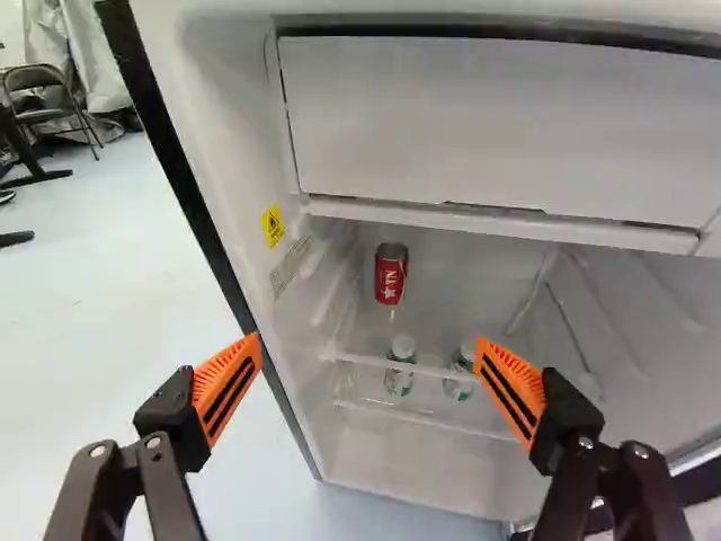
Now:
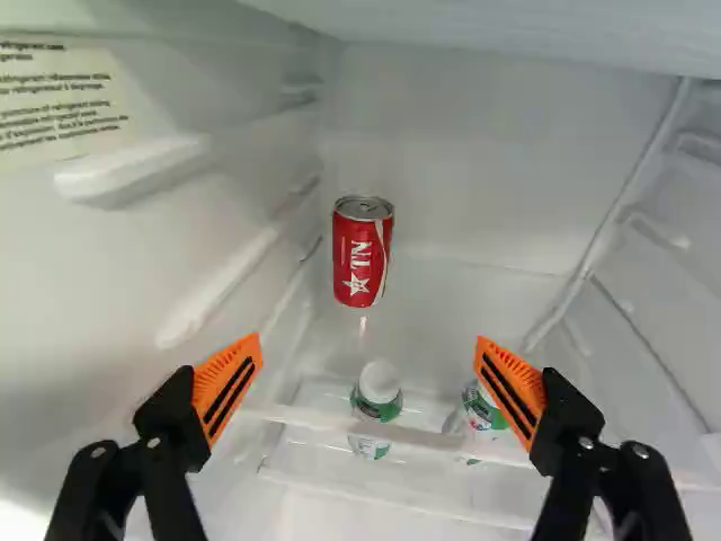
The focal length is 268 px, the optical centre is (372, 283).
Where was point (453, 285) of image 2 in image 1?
[452, 287]
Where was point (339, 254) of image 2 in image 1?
[378, 277]
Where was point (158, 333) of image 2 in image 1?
[313, 319]
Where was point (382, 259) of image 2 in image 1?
[403, 279]
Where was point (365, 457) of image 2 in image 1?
[395, 394]
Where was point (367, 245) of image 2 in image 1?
[394, 272]
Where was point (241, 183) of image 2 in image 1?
[334, 248]
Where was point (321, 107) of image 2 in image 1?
hidden
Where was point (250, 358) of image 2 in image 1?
on the gripper
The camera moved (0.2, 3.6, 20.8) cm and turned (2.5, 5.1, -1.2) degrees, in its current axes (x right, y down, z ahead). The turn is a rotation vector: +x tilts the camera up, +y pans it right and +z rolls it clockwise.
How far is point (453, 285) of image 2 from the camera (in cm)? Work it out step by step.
In image 1: (452, 287)
Lens distortion: small
With the camera's turn undone = (452, 287) rotated by (-2.5, -5.1, 1.2) degrees = (427, 300)
Disparity in x = 427 - 453 = -26 px
Pixels from centre = 427 - 372 = 55 px
Depth = (focal length * move right - pixels from centre * move ahead) / disparity = (268 * 0.2 - 55 * 20.8) / (-26) = (53.6 - 1144) / (-26) = -1090.4 / (-26) = 41.9 cm
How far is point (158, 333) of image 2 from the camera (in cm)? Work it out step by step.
In image 1: (313, 319)
Lens distortion: small
With the camera's turn undone = (313, 319) rotated by (-2.5, -5.1, 1.2) degrees = (286, 330)
Disparity in x = 286 - 158 = 128 px
Pixels from centre = 286 - 372 = -86 px
Depth = (focal length * move right - pixels from centre * move ahead) / disparity = (268 * 0.2 - (-86) * 20.8) / 128 = (53.6 - (-1788.8)) / 128 = 1842.4 / 128 = 14.4 cm
